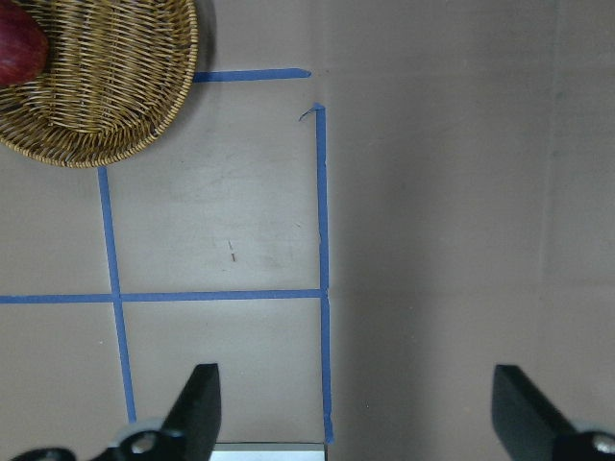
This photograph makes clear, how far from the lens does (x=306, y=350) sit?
0.52m

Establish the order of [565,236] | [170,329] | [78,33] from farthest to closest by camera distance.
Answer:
1. [170,329]
2. [565,236]
3. [78,33]

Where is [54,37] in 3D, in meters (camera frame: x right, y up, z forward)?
(-0.262, 0.193, 0.446)

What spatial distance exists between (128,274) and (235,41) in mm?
278

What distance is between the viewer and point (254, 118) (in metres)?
0.46

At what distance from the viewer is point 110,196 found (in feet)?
1.59

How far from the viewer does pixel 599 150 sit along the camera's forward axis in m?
0.46

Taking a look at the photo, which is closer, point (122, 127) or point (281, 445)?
point (122, 127)

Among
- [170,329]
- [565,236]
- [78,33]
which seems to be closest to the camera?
[78,33]

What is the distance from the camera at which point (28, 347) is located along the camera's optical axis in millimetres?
529

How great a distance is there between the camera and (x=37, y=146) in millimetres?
448

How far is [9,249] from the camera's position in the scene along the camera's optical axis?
0.50 metres

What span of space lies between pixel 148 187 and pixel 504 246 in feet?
1.28

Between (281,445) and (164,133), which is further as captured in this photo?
(281,445)

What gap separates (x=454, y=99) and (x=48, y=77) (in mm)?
413

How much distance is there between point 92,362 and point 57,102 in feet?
0.98

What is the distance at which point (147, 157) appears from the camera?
47.6 cm

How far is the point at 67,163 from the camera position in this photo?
1.441ft

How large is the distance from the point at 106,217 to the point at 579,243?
516 mm

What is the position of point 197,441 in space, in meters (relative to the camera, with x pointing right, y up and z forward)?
(-0.029, -0.052, 0.110)

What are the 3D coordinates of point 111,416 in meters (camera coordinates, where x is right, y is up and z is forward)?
(-0.249, -0.227, 0.546)

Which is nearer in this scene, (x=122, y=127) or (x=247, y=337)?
(x=122, y=127)

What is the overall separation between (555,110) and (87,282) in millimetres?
537
